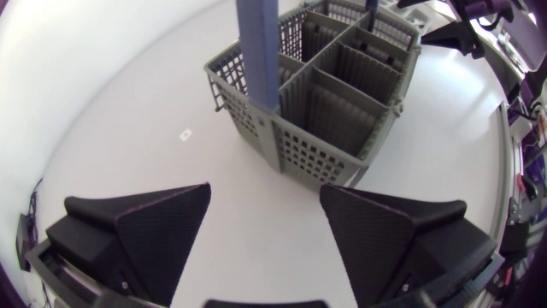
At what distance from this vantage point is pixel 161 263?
56mm

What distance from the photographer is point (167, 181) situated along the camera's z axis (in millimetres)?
236

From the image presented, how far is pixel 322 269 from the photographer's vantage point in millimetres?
164

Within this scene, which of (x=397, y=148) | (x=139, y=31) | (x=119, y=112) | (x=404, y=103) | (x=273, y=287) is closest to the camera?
(x=273, y=287)

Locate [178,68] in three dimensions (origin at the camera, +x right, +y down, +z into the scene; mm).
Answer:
(-182, -148, 357)

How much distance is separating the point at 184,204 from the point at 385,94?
19.3 centimetres

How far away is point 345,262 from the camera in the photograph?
0.251 ft

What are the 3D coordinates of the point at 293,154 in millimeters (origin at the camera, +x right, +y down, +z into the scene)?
(23, 12, 158)

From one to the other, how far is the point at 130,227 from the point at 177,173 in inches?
8.35

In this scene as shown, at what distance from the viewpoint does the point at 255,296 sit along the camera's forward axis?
157 mm

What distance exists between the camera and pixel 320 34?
8.14 inches

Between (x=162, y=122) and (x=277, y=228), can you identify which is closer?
(x=277, y=228)

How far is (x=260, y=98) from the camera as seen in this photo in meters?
0.120

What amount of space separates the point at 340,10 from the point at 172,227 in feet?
0.962

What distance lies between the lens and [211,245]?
19.1cm

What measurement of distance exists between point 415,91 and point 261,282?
1.203 feet

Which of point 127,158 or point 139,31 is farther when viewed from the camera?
point 139,31

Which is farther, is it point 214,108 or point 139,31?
point 139,31

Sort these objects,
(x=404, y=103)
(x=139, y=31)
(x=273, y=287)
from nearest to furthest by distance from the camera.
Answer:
(x=273, y=287) < (x=404, y=103) < (x=139, y=31)

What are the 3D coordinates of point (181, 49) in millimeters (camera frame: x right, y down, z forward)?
(-200, -216, 397)

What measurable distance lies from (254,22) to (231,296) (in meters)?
0.241

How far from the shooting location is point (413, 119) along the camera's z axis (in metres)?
0.233

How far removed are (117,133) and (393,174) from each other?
46.1 centimetres
